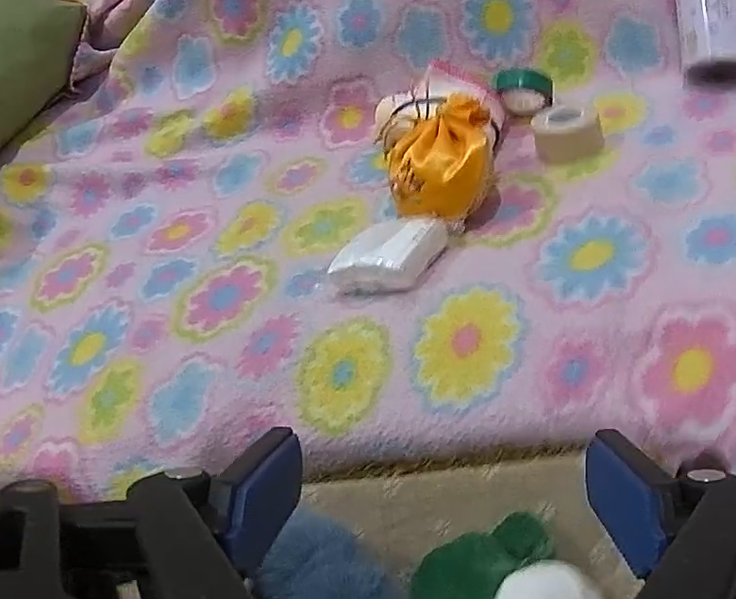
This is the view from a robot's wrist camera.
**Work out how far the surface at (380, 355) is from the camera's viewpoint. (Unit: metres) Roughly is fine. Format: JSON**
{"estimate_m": 0.36}

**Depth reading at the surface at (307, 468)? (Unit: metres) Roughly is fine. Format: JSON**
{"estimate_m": 0.35}

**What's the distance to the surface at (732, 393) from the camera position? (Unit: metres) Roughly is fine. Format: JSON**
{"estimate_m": 0.27}

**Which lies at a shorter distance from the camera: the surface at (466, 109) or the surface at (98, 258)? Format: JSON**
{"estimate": "surface at (466, 109)"}

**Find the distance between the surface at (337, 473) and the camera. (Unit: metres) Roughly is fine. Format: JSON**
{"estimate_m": 0.34}

